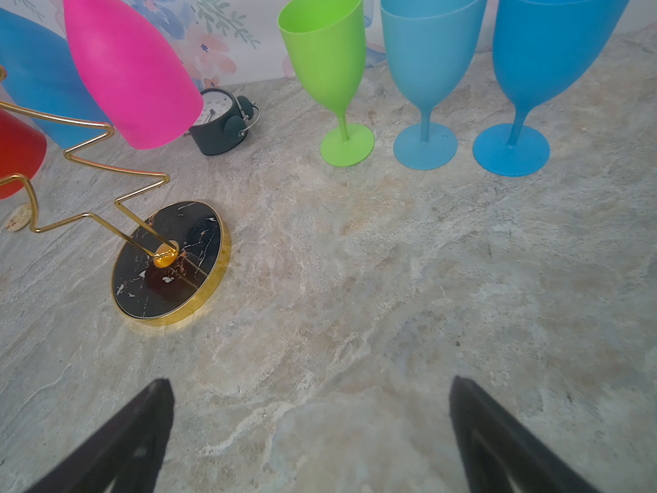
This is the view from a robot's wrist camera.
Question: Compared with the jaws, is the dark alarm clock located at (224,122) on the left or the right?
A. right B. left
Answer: B

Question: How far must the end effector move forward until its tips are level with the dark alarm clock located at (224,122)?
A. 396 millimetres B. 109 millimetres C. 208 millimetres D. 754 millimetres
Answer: A

